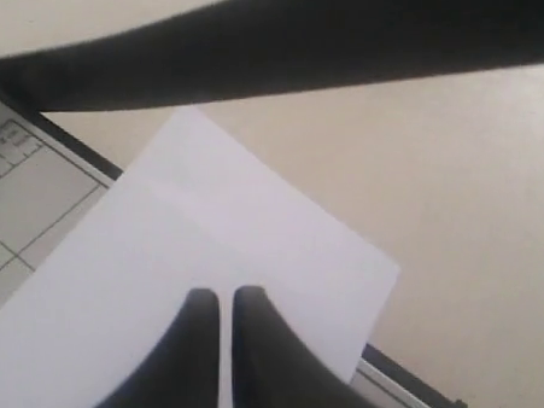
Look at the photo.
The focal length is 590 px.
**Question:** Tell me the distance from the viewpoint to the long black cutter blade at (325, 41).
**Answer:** Approximately 0.124 meters

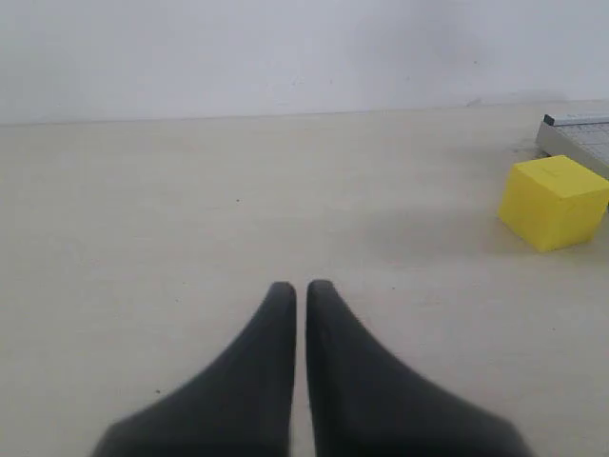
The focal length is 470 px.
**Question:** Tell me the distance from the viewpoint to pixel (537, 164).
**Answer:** Approximately 0.442 meters

